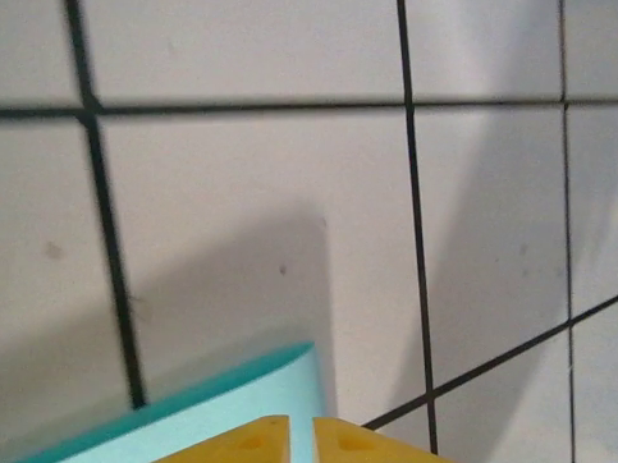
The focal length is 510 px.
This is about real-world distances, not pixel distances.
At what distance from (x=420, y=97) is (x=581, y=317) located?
0.482 feet

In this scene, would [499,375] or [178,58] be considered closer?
[178,58]

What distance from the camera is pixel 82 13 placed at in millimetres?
105

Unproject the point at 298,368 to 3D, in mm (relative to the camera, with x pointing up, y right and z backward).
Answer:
(-39, -3, -141)

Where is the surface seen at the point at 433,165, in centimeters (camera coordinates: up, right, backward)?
(2.2, 4.2, -17.4)

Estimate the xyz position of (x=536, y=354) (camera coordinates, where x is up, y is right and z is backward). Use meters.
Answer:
(-0.054, 0.099, -0.219)

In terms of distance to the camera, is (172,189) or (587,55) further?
(587,55)

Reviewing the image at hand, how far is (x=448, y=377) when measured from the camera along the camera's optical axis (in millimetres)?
183

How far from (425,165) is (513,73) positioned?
0.210 feet

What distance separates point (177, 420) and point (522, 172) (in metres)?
0.163

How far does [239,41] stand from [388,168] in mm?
60

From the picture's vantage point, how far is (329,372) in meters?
0.149

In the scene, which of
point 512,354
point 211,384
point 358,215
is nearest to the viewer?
point 211,384

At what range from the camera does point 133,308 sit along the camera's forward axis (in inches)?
4.45

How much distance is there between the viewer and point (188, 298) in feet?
0.397

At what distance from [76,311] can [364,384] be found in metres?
0.090

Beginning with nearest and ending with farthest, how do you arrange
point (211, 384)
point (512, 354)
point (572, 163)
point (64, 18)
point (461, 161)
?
point (64, 18)
point (211, 384)
point (461, 161)
point (512, 354)
point (572, 163)

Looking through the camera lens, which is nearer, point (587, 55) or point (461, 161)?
point (461, 161)

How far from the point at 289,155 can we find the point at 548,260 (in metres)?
0.142

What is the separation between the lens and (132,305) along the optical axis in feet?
0.370

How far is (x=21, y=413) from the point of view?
99 millimetres

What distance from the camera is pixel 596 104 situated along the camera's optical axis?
0.244 metres

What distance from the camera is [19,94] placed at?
99 millimetres
